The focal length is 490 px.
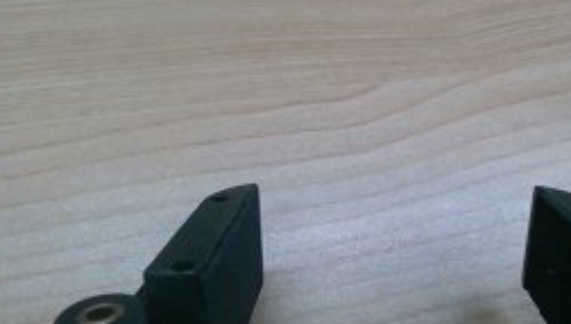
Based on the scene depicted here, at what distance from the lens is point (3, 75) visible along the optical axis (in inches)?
6.00

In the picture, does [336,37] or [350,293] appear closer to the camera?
[350,293]

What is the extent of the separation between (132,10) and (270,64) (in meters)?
0.049

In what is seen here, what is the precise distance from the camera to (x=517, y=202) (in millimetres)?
124

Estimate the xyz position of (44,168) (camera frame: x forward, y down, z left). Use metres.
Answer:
(0.135, 0.002, 0.061)

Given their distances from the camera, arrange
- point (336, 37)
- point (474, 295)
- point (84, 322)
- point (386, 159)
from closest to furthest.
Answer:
1. point (84, 322)
2. point (474, 295)
3. point (386, 159)
4. point (336, 37)

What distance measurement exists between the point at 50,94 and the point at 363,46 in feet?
0.301

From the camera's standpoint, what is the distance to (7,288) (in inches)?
4.66

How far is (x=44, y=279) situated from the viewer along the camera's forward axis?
0.391 feet

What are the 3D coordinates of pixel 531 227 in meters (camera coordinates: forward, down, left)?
(0.090, 0.013, -0.048)

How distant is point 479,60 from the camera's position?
15.1cm

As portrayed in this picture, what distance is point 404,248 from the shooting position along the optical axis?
0.391 feet

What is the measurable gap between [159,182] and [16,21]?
76 millimetres

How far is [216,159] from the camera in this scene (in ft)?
0.442

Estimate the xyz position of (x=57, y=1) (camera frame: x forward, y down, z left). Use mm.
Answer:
(169, -50, 71)

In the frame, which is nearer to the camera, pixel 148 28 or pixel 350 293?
pixel 350 293

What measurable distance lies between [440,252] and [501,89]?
0.059 meters

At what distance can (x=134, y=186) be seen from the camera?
131 millimetres

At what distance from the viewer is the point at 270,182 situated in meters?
0.131

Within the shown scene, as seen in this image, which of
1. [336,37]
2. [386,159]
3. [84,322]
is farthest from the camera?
[336,37]

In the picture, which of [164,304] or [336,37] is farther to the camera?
[336,37]

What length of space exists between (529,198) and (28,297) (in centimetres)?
12.5
